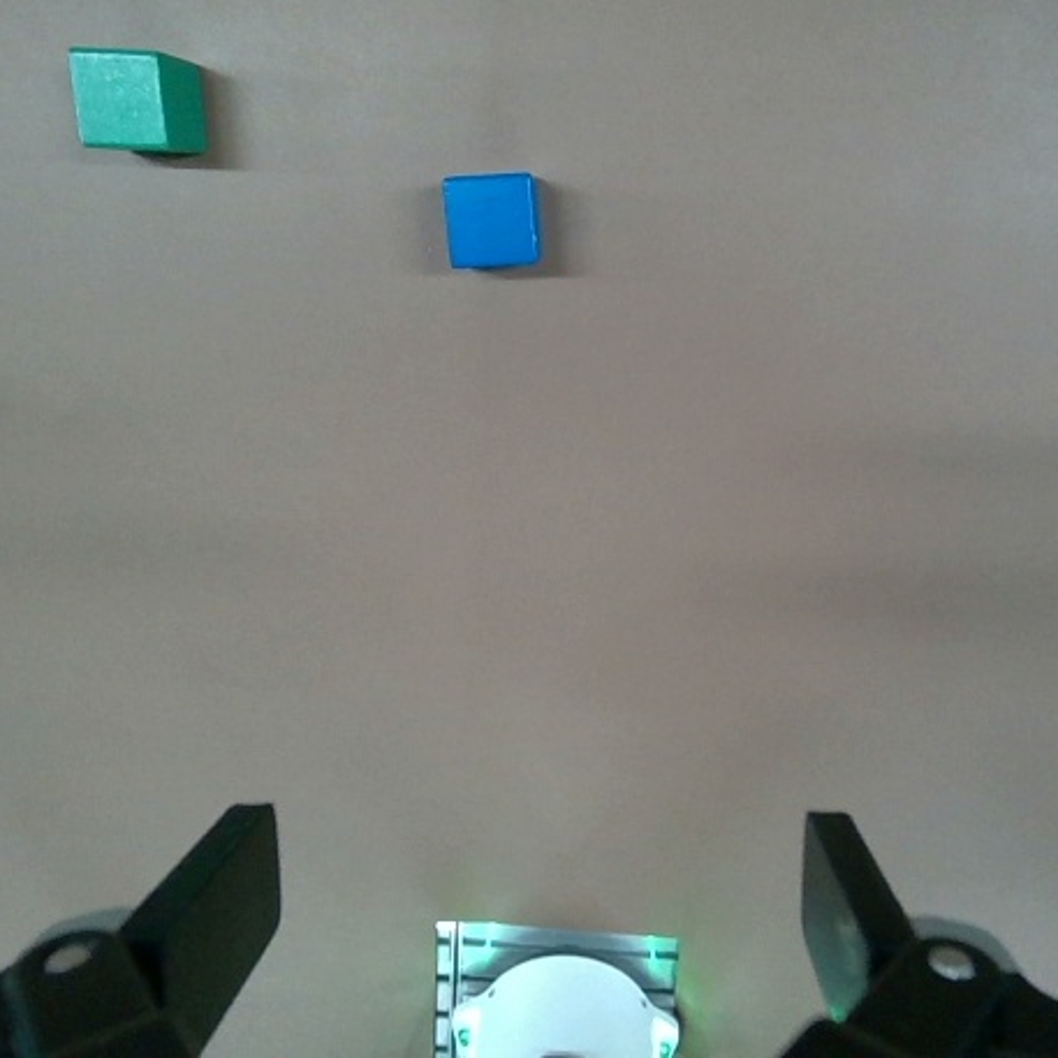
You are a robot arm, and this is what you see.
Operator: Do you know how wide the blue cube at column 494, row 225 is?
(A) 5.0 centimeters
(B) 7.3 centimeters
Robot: (A) 5.0 centimeters
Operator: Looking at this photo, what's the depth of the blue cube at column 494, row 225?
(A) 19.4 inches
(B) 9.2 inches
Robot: (A) 19.4 inches
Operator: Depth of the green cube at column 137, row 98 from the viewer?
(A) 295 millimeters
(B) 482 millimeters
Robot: (B) 482 millimeters
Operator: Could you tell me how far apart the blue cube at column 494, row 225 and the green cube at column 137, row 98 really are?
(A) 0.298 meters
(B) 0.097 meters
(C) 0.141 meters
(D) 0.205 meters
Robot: (D) 0.205 meters
